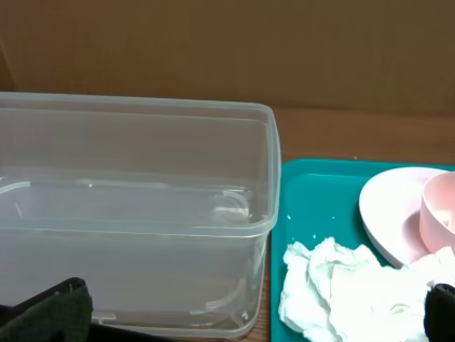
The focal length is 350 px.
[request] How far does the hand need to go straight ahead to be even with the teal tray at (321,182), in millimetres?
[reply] 300
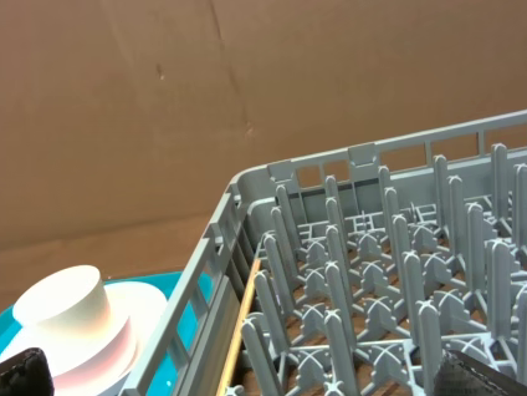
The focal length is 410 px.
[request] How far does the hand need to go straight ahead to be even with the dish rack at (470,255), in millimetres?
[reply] 211
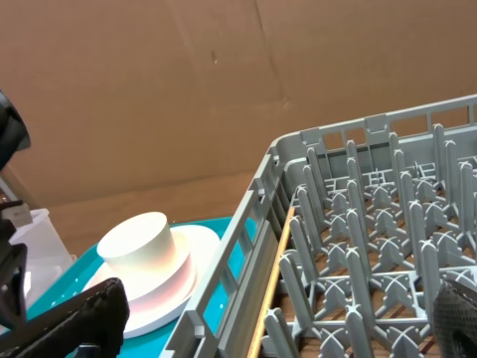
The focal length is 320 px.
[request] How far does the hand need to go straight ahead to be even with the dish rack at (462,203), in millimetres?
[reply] 212
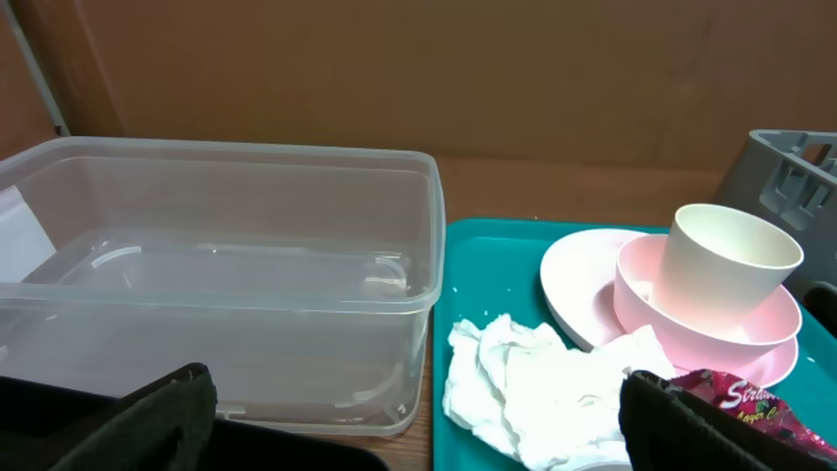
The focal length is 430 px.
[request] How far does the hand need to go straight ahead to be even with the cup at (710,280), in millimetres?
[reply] 164
